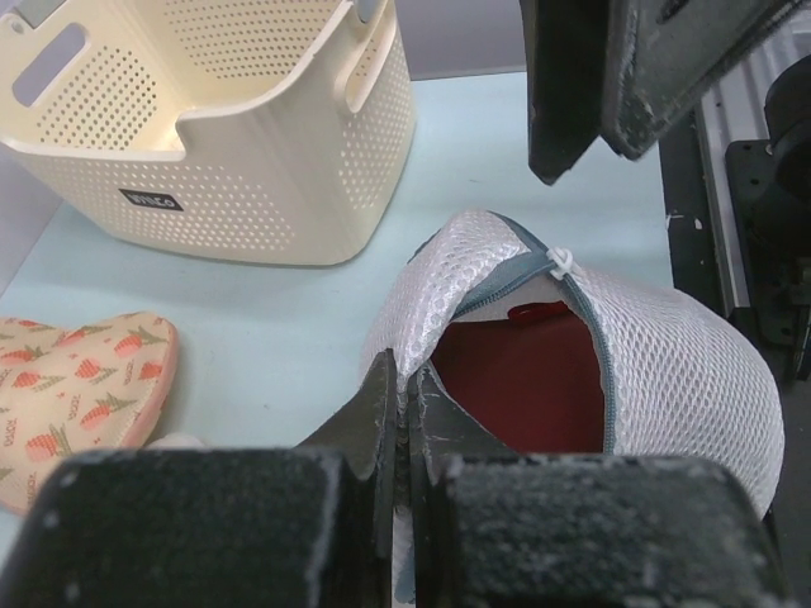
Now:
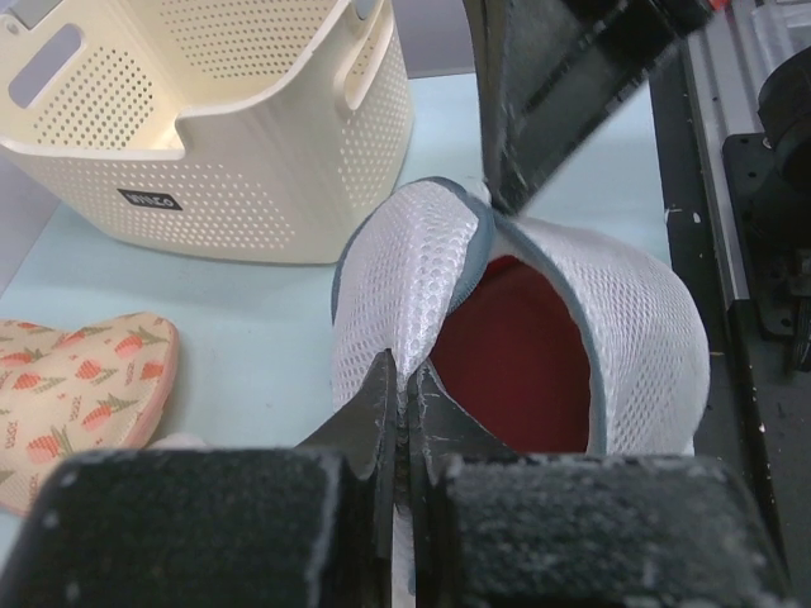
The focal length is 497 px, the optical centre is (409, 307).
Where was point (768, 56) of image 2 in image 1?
[773, 62]
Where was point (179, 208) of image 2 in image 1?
[180, 208]
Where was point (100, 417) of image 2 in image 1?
[99, 416]
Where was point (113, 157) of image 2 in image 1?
[114, 157]
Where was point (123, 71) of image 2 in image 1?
[127, 71]
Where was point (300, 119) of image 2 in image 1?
[301, 122]
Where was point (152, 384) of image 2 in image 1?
[151, 384]
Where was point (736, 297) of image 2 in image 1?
[737, 304]
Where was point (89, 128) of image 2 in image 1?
[92, 127]
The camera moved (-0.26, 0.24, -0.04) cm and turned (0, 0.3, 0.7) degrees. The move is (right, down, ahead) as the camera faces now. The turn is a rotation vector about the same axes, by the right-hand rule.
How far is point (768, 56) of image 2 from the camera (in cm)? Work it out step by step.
In image 1: (773, 62)
Lens distortion: small
With the camera's turn undone = (773, 62) rotated by (0, -0.3, -0.7) degrees = (766, 59)
Parallax in y = 59 − 56 = 3 px, too small to triangulate
Depth ≈ 48.7 cm
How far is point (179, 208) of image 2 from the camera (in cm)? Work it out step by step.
In image 1: (180, 208)
Lens distortion: small
With the camera's turn undone = (180, 208) rotated by (0, -0.3, -0.7) degrees = (176, 211)
Parallax in x = 176 − 179 = -3 px, too small to triangulate
Depth ≈ 42.4 cm
